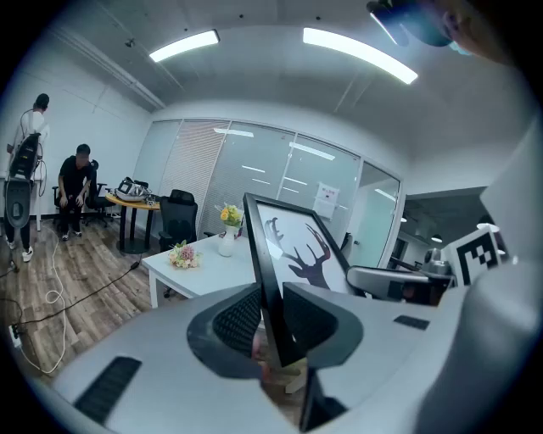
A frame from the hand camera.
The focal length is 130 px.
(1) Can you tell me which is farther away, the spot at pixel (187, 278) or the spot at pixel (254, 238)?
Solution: The spot at pixel (187, 278).
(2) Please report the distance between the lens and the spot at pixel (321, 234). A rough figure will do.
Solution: Roughly 0.18 metres.
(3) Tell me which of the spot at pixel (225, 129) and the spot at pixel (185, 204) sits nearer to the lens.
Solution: The spot at pixel (185, 204).
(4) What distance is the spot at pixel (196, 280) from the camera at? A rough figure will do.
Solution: Roughly 0.46 metres.
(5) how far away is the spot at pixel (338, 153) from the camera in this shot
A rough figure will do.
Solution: Roughly 1.65 metres.
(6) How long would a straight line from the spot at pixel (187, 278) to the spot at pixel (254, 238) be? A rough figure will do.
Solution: Roughly 0.51 metres.
